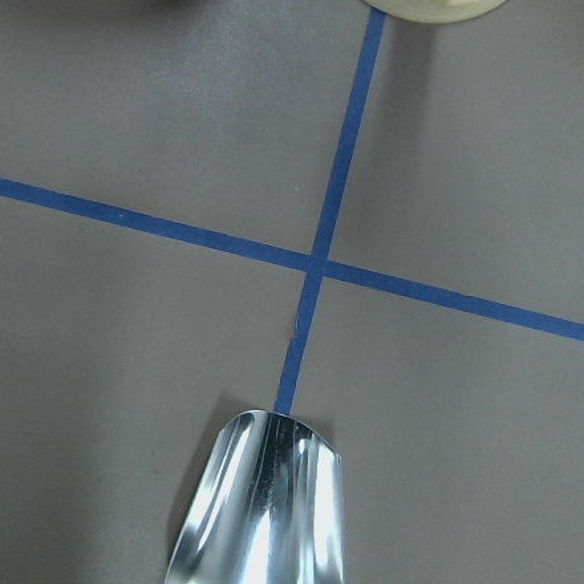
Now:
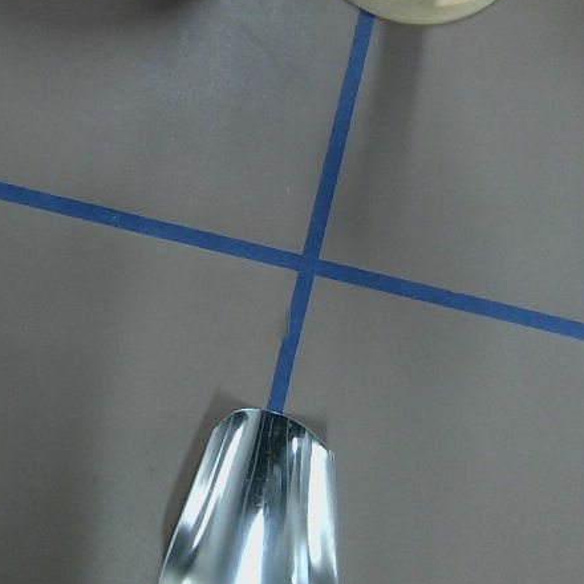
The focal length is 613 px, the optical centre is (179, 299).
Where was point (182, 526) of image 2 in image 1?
[187, 527]
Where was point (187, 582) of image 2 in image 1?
out of view
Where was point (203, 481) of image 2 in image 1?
[209, 482]
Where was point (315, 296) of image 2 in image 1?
[323, 297]
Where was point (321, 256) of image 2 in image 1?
[330, 257]
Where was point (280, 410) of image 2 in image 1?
[287, 412]
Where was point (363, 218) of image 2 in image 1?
[372, 218]
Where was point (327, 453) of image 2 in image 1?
[334, 455]
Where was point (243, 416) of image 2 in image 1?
[250, 417]
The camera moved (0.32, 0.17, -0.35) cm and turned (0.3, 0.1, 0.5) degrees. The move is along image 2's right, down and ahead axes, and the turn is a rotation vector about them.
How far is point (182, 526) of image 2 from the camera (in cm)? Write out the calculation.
Match in image 1: (187, 527)
Lens distortion: small
Without the rotation = (187, 527) rotated by (-0.3, -0.1, -0.5) degrees = (188, 531)
Parallax in x = 188 - 182 = 6 px, too small to triangulate
Depth by eye ~ 33.8 cm
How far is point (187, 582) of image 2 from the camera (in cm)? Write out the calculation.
Match in image 1: out of view, so can't triangulate
Depth by eye ~ 33.2 cm
